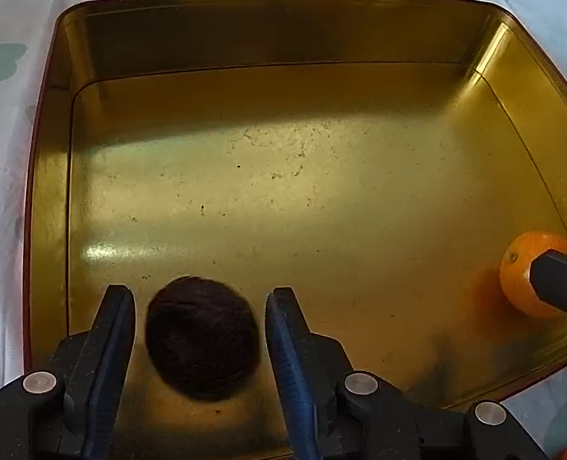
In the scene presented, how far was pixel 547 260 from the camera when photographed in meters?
0.137

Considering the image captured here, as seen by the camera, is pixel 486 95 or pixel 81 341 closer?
pixel 81 341

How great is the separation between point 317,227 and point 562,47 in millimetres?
286

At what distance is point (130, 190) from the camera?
173mm

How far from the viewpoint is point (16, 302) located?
0.470 feet

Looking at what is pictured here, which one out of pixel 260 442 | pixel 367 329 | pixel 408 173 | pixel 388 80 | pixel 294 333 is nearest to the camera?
pixel 294 333

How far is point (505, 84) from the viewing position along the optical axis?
22.9 cm

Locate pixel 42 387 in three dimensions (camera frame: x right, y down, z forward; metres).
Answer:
(-0.043, 0.031, 0.070)

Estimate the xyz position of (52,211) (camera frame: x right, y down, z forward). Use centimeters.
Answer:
(-7.8, -0.5, 13.7)

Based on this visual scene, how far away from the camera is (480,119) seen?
0.230m

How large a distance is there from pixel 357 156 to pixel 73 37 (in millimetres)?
137

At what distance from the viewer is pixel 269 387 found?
148mm

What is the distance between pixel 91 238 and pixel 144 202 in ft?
0.086

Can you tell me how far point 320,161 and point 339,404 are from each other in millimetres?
132

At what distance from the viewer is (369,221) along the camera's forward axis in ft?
0.610

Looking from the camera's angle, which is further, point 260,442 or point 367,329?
point 367,329

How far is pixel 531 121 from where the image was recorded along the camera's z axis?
8.50 inches

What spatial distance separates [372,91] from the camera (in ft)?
0.730

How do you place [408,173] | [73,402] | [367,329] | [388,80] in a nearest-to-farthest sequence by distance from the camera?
[73,402] → [367,329] → [408,173] → [388,80]

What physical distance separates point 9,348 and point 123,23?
142 millimetres

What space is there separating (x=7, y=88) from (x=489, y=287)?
0.251 metres

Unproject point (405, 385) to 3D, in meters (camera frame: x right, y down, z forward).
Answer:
(0.047, 0.058, 0.156)
